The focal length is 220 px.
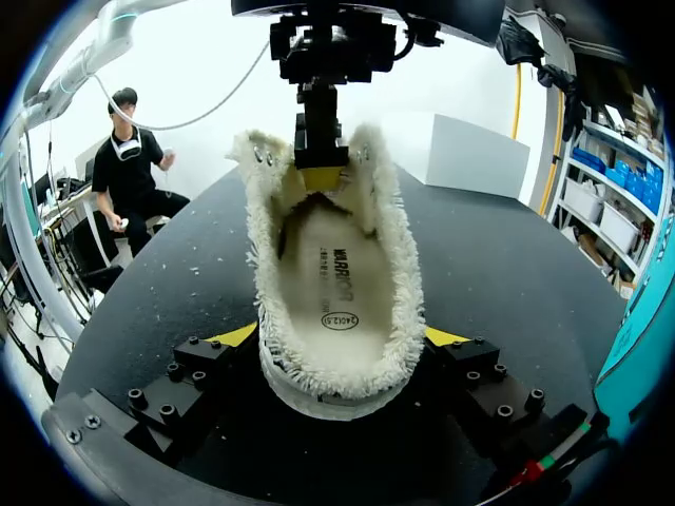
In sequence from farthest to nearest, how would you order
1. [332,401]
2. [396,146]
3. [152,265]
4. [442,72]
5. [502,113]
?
[502,113] → [442,72] → [396,146] → [152,265] → [332,401]

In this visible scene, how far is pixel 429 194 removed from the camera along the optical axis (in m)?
0.342

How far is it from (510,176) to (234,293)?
56.2 centimetres

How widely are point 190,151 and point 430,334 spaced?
1.738 meters

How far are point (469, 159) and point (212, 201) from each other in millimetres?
465

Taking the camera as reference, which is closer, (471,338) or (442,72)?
(471,338)

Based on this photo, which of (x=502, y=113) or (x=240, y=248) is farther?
(x=502, y=113)

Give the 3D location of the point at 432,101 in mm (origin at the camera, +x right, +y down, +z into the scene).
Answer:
(666, -1055, 1215)

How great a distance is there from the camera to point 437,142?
34.4cm

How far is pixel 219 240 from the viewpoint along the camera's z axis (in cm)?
19.7

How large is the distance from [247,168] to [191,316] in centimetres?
10.1

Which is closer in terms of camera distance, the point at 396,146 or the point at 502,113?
the point at 396,146

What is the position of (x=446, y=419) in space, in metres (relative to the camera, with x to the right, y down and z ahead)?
(0.047, 0.073, 0.067)

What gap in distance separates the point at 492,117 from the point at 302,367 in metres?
2.056

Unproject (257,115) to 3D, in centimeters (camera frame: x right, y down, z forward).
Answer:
(-51.7, -86.9, 117.4)

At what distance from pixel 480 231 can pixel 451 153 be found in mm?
197

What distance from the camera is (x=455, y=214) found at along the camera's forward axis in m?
0.279

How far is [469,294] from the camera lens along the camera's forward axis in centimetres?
15.0

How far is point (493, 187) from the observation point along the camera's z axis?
0.395m

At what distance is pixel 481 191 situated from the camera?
15.76 inches

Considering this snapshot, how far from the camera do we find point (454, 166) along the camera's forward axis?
0.369 metres

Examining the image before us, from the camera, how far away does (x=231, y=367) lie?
0.235ft

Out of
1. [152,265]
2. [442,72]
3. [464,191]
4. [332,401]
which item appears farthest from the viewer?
[442,72]
